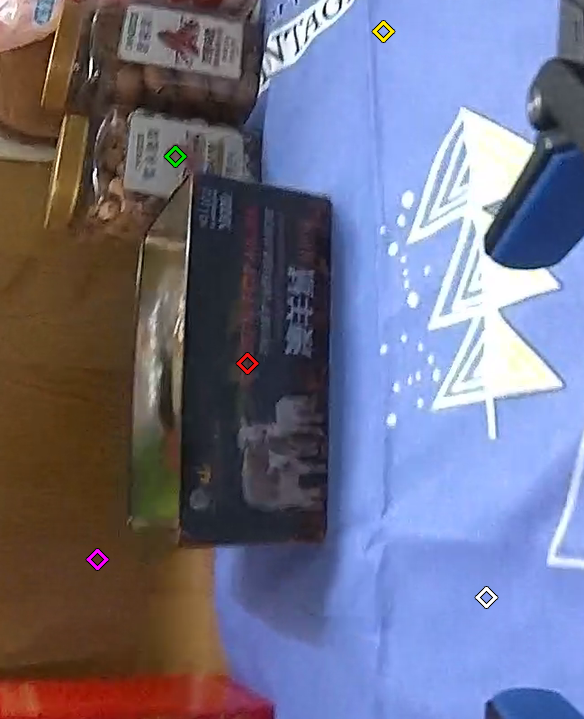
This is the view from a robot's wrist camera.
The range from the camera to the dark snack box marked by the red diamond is 35.1 centimetres.
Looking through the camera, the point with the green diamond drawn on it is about 47.1 centimetres away.
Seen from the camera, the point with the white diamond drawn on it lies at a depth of 24.0 centimetres.
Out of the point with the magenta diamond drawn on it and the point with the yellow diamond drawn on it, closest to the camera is the point with the yellow diamond drawn on it.
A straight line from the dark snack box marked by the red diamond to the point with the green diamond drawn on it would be 20.4 centimetres long.
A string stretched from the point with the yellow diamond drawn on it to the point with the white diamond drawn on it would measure 30.2 centimetres.
